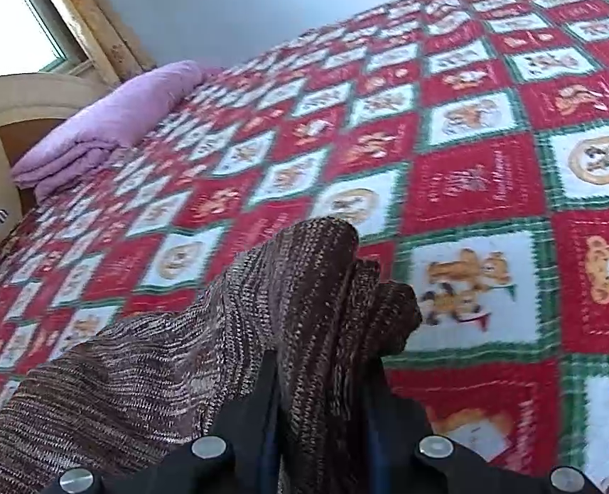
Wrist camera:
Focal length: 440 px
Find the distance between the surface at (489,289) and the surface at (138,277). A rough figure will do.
353 millimetres

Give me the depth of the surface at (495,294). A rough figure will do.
207 millimetres

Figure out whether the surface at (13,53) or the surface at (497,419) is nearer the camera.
The surface at (497,419)

